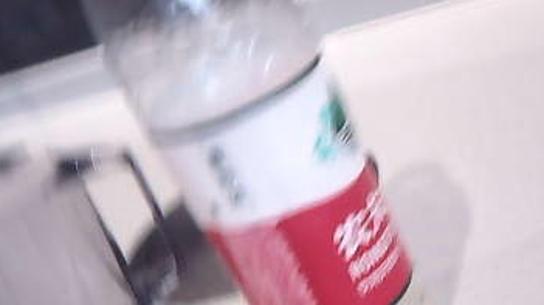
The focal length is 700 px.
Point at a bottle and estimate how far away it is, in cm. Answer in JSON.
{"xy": [211, 53], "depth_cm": 19.7}
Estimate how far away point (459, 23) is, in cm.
57.9
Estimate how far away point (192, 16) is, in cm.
19.3
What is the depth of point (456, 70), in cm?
50.3
